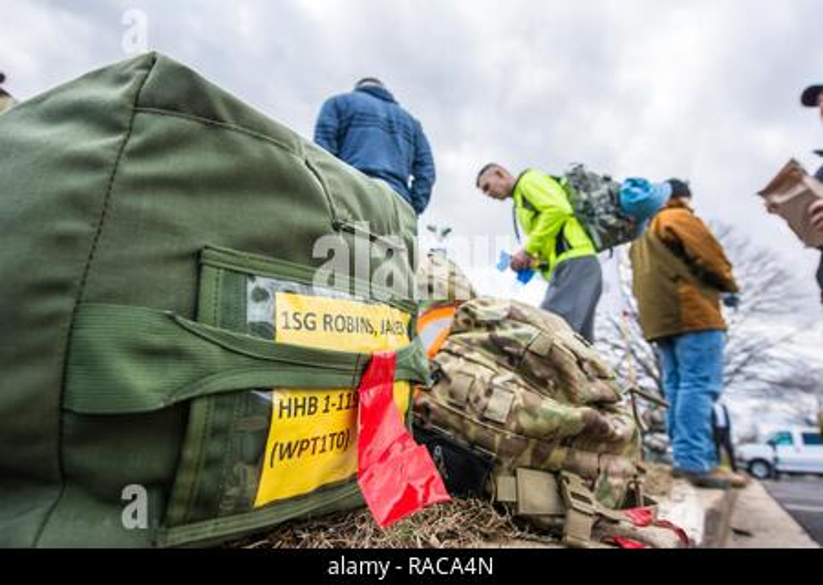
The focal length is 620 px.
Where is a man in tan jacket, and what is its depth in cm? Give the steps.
Pixel: (686, 326)
Edge pixels: (672, 180), (705, 487)
Size in the image = sqrt((705 - 672)^2 + (487 - 180)^2) = 309 px
True size: about 174.0 cm
Depth = focal length * true size / size in the image = 620 * 174.0 / 309 = 349.1 cm
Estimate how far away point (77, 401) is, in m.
1.030
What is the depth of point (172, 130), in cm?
115.1
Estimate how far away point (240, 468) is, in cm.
114.9
